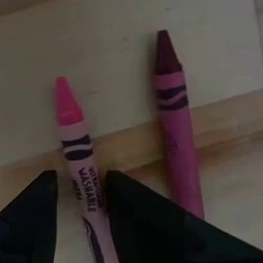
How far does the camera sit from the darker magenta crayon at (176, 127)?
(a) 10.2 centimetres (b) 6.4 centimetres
a
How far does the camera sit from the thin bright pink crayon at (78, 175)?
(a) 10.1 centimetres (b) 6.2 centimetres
a
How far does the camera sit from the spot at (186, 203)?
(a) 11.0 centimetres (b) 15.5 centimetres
a
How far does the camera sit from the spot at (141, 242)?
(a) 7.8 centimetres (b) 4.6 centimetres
a
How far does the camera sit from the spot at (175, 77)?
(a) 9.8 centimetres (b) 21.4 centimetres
a
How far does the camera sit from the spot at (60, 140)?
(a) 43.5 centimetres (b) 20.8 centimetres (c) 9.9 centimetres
c
